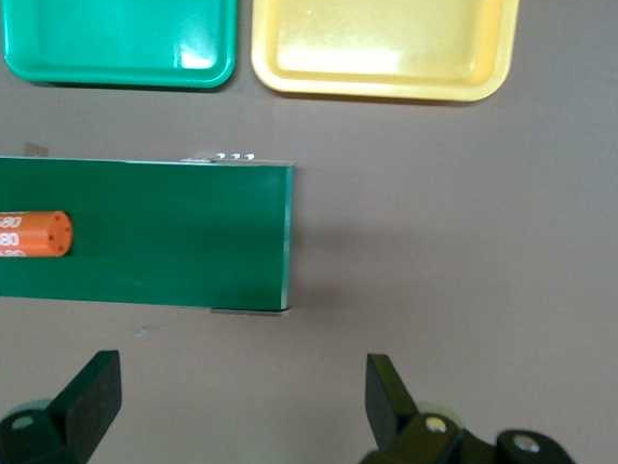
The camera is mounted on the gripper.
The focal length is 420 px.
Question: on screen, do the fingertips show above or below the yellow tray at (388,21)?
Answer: In the image, the fingertips are below the yellow tray at (388,21).

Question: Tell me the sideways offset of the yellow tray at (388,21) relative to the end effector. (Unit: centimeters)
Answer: My estimate is 13.6 centimeters right.

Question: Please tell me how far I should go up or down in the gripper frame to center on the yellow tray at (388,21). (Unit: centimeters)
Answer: 23.0 centimeters up relative to the gripper axis.

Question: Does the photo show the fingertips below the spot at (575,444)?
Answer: No.

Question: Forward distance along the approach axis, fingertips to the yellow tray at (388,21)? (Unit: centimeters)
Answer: Roughly 31.1 centimeters.

